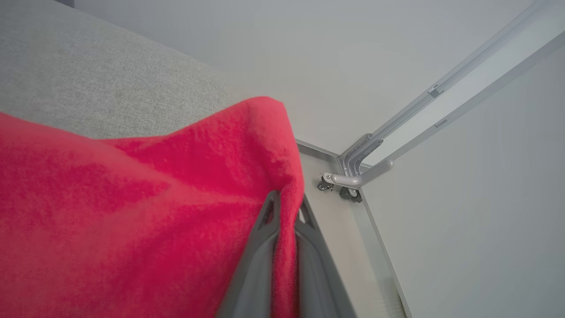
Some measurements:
**What's the as-the-crow-flies distance from the surface at (39, 80) to the surface at (202, 173)?
A: 0.143 m
B: 0.294 m**
A: 0.143 m

**Could you estimate how far the surface at (145, 57) is from the camera?
A: 0.220 m
B: 0.119 m**
A: 0.220 m

**From where this photo was taken, how far away is the surface at (87, 22)?
A: 0.204 m
B: 0.440 m**
A: 0.204 m

